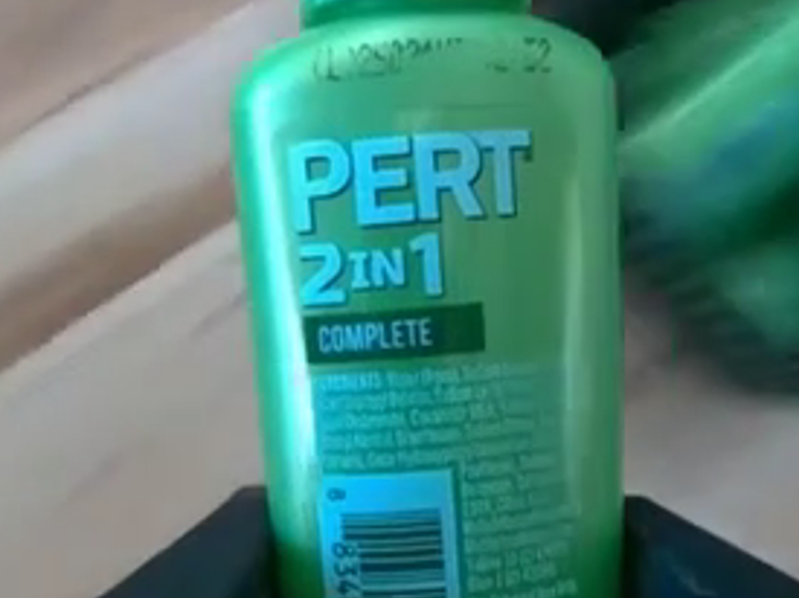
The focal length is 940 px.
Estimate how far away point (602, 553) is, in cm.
9.2
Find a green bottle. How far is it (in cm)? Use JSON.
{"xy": [425, 114], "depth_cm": 8.3}
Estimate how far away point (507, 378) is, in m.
0.086
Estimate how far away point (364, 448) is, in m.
0.088
